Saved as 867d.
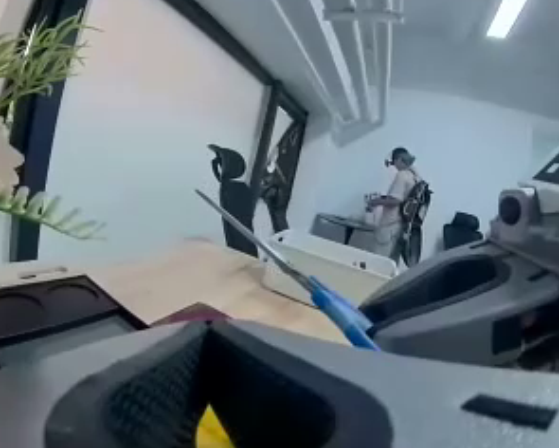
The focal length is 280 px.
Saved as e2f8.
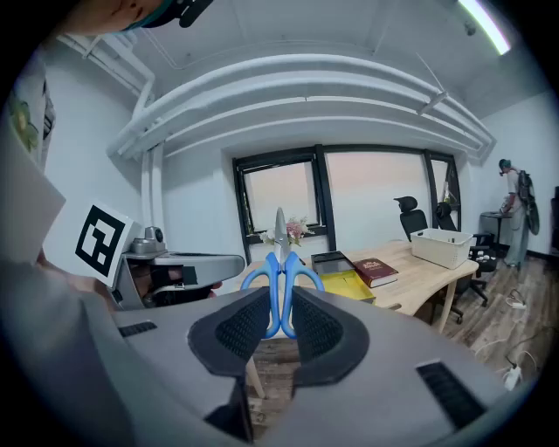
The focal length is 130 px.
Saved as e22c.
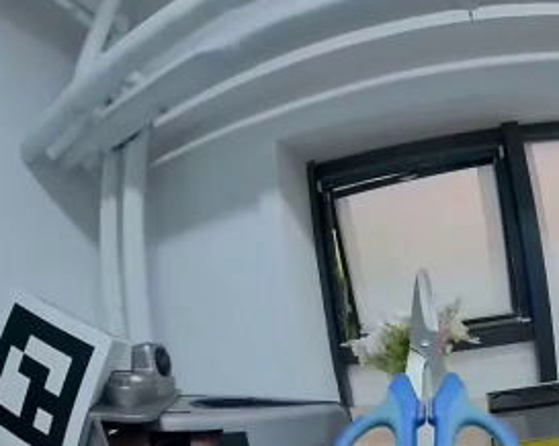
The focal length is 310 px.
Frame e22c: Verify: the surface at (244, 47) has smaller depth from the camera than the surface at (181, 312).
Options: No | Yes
Yes
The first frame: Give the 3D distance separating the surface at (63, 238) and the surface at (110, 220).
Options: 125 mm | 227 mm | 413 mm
227 mm
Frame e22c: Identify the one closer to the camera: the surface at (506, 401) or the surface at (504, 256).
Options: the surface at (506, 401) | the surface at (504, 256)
the surface at (506, 401)
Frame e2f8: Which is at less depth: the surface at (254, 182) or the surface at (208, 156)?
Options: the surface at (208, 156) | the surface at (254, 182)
the surface at (208, 156)
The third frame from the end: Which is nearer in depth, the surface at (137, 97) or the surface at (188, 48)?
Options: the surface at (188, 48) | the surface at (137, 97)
the surface at (137, 97)
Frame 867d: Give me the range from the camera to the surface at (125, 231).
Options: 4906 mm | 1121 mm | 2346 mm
1121 mm
